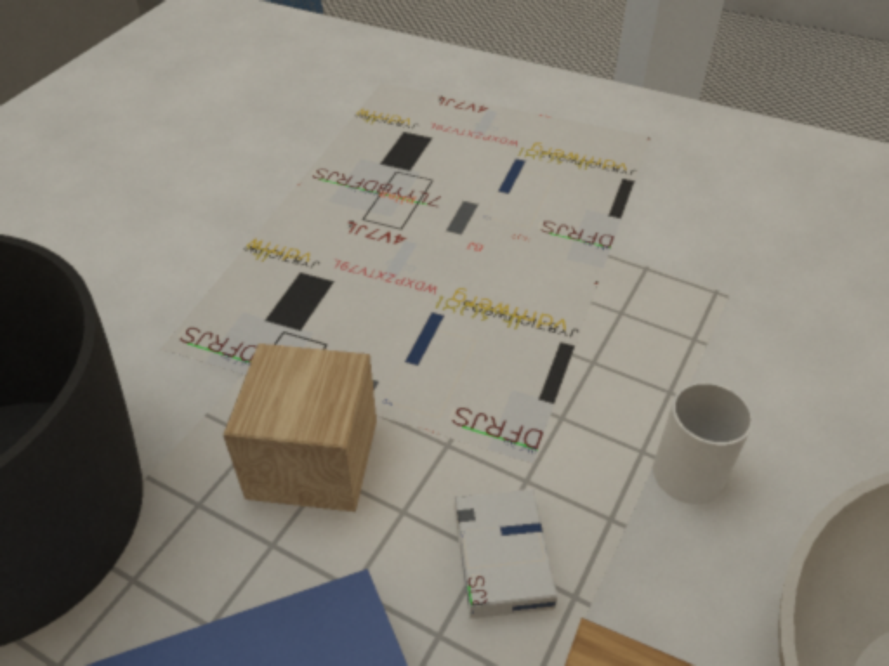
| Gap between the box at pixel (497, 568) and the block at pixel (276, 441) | 4.4 centimeters |
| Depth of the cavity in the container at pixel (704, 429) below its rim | 3.9 centimeters |
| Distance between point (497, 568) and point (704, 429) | 12.2 centimeters |
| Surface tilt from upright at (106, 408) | 5° |
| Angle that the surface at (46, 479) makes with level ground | 86° |
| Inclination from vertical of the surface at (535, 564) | 90° |
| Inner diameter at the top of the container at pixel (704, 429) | 3.2 centimeters |
